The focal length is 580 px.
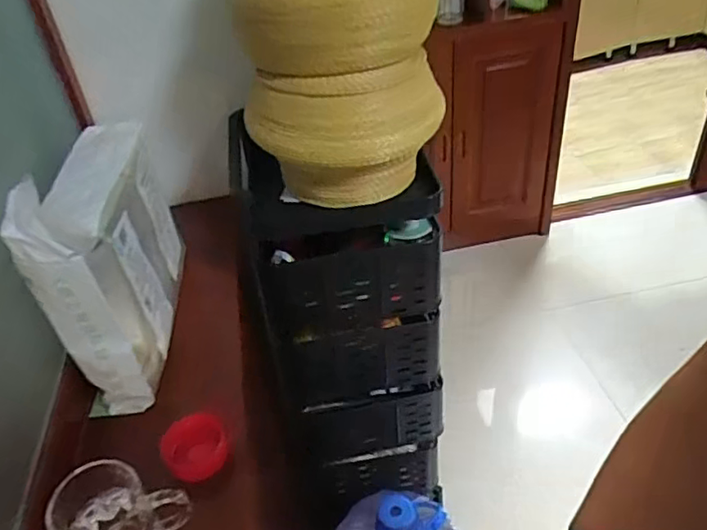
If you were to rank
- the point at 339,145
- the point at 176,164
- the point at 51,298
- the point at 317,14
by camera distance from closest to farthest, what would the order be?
the point at 51,298, the point at 317,14, the point at 339,145, the point at 176,164

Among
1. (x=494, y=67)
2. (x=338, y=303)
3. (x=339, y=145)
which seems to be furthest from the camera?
(x=494, y=67)

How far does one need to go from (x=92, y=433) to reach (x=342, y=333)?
1.317ft

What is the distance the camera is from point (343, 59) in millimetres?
686

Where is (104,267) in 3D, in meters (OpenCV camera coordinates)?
(-0.242, 0.003, 0.563)

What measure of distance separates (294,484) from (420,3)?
35.62 inches

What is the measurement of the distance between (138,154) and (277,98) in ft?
0.61

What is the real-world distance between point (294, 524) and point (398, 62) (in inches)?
37.74

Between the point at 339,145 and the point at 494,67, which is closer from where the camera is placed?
the point at 339,145

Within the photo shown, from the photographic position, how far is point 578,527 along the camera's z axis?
356 millimetres

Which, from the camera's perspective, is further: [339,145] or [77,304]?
[339,145]

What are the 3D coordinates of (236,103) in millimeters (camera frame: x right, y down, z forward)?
(-179, -245, 891)

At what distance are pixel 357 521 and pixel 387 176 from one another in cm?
63.2

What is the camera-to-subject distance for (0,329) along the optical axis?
1.858 feet

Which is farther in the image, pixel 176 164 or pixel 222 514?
pixel 176 164

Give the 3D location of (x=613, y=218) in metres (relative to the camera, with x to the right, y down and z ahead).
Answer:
(1.195, -0.212, 2.722)

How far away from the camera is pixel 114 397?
644 millimetres

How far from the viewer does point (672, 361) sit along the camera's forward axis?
1.99 meters

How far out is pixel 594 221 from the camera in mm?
2721

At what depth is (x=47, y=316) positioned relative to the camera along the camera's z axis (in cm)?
57.6

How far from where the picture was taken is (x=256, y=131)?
765 mm

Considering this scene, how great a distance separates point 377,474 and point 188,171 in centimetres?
68.9

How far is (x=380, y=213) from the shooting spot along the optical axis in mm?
792
